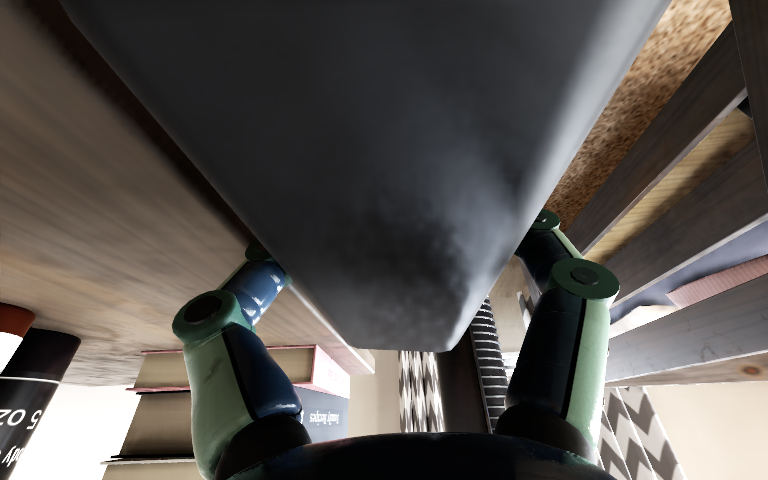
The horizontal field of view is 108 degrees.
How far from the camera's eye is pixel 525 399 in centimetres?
4.1

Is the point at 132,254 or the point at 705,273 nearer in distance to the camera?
the point at 132,254

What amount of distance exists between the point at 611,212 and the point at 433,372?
34.13 inches

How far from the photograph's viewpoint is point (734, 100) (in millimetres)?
463

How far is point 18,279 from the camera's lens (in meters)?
0.136

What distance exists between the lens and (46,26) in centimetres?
5.3

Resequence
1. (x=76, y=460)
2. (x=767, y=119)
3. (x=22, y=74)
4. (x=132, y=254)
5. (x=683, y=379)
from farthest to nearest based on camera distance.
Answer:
(x=683, y=379) > (x=76, y=460) > (x=767, y=119) > (x=132, y=254) > (x=22, y=74)

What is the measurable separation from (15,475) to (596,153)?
1.685 m

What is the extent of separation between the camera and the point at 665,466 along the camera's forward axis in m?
0.971

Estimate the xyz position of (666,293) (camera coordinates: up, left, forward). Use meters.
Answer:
(-0.139, -0.732, 0.726)

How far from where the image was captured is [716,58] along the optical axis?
481 mm

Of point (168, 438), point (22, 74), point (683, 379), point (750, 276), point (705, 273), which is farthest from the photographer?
point (683, 379)

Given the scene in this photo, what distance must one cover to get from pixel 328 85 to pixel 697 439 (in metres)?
1.759

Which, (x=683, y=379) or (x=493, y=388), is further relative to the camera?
(x=683, y=379)

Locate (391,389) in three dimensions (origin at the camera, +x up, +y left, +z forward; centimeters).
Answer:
(-67.1, -3.4, 125.8)

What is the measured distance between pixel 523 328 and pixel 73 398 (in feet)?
4.883

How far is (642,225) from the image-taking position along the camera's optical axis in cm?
83.0

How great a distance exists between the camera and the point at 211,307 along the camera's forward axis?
0.194 feet

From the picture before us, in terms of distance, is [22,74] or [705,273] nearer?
[22,74]

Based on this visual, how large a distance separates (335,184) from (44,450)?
777 millimetres

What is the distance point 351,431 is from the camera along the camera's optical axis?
118.9cm

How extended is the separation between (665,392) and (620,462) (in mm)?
409

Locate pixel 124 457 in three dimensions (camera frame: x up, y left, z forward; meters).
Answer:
(-0.185, 0.221, 0.238)
